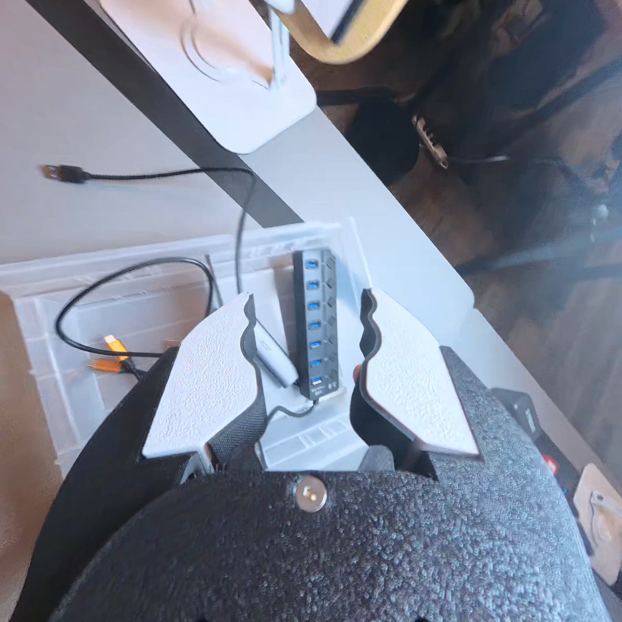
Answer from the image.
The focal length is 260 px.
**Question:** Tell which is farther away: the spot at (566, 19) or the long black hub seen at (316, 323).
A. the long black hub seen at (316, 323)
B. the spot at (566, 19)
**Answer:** B

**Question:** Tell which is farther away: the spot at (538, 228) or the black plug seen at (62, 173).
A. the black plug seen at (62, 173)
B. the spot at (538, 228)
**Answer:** B

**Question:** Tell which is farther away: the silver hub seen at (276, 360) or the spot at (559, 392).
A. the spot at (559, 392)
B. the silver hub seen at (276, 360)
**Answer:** A

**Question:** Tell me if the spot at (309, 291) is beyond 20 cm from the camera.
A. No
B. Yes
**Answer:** B

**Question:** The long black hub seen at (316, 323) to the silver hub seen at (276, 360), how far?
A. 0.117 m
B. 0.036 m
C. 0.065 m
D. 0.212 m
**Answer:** C

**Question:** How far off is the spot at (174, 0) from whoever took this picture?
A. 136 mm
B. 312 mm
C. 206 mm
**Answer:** B

